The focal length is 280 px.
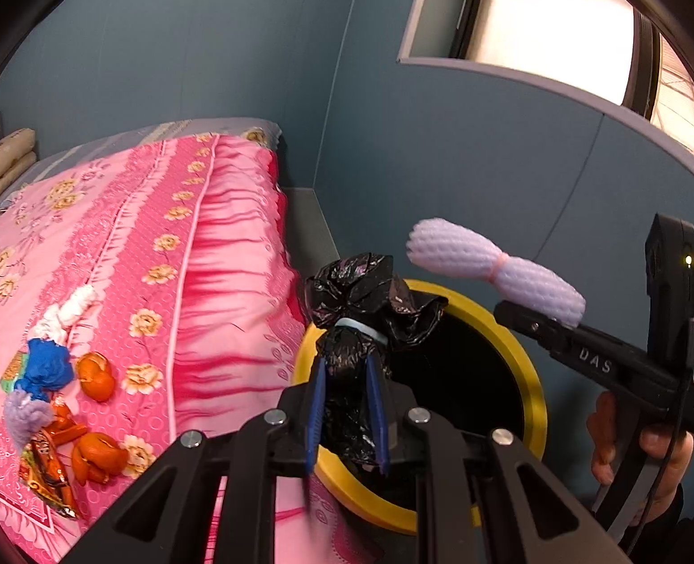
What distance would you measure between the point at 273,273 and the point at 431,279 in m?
0.370

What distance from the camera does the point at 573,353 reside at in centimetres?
10.1

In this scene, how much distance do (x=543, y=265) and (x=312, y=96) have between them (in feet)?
5.063

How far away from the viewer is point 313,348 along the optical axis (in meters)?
0.229

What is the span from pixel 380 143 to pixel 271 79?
94.2cm

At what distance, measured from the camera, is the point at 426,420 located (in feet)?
0.236

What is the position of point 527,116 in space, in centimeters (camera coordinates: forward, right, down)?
(31.4, 29.2, -27.3)

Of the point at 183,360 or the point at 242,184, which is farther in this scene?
the point at 242,184

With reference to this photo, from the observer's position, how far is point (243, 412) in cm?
23.5

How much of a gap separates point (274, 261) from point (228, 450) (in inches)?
15.31

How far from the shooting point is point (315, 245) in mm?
1302

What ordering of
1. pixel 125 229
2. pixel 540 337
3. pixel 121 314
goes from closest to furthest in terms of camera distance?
pixel 540 337 < pixel 121 314 < pixel 125 229

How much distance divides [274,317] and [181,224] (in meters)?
0.277

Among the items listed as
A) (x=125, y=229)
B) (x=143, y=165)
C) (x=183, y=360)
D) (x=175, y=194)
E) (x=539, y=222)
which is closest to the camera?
(x=183, y=360)

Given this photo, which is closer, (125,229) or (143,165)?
(125,229)

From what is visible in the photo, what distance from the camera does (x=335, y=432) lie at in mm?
113

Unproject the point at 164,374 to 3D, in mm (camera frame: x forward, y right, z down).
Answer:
(239, -199, 98)

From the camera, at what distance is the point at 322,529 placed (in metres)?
0.174

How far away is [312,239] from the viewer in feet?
4.397

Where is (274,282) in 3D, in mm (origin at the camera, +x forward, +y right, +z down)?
(403, -108, 1)

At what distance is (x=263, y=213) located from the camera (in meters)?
0.509

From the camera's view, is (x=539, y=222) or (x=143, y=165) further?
(x=143, y=165)

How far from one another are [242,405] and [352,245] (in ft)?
3.039
